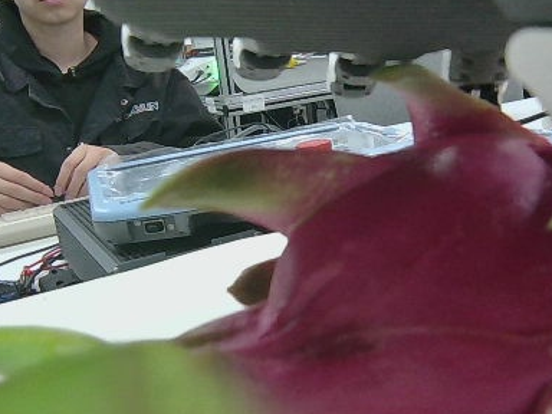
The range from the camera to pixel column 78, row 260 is 56.9 centimeters.
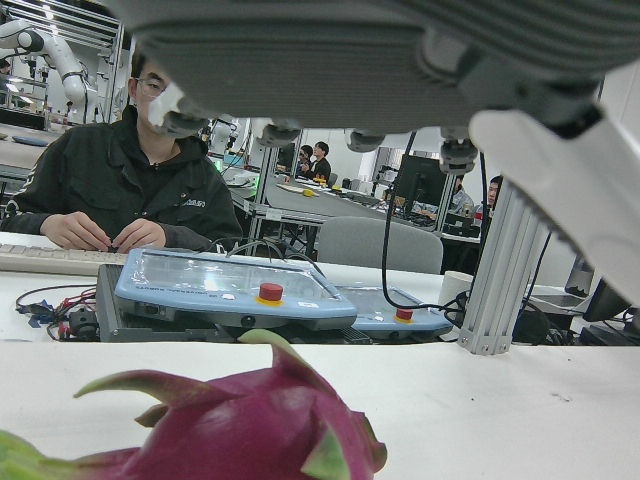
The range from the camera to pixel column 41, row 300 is 66.6 centimeters.
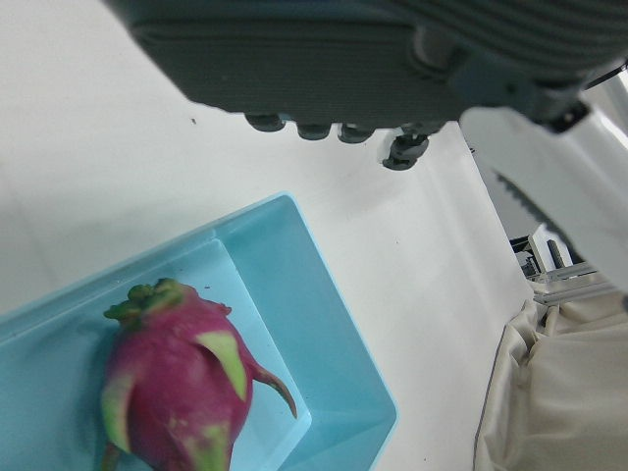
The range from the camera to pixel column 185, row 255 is 39.4 centimeters.
